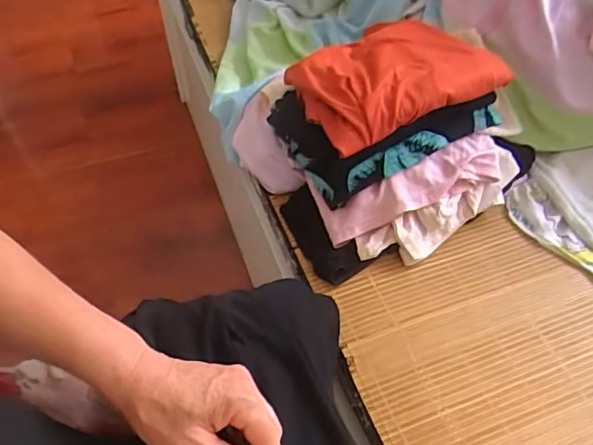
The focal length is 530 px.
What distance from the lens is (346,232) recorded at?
2.108ft

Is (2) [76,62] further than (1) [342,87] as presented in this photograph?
Yes

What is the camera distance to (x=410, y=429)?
537 millimetres

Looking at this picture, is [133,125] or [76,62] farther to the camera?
[76,62]

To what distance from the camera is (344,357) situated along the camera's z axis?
1.903 ft

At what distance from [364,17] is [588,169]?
0.398 m

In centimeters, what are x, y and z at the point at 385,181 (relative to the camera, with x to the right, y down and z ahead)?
(10.7, -4.9, 63.9)

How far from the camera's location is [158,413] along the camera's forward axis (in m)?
0.346

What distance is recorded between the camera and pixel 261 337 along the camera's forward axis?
19.12 inches

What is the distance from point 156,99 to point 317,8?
650 millimetres

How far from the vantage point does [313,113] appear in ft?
2.044

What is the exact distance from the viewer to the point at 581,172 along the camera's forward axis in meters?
0.722

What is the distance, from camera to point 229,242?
1150mm

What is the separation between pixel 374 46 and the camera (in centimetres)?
68.4

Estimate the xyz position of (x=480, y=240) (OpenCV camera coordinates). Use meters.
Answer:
(0.235, 0.023, 0.681)

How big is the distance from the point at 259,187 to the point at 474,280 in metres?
0.304

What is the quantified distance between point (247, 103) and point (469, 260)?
36.7 cm

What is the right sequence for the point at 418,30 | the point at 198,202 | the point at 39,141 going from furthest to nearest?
the point at 39,141 → the point at 198,202 → the point at 418,30

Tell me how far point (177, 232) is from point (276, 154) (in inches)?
20.39

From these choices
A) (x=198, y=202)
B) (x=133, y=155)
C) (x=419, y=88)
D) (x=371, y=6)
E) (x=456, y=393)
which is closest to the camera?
(x=456, y=393)

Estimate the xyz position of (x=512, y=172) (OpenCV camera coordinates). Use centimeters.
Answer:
(27.6, -6.4, 68.3)

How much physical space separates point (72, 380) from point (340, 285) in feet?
1.022

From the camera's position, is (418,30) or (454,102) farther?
(418,30)
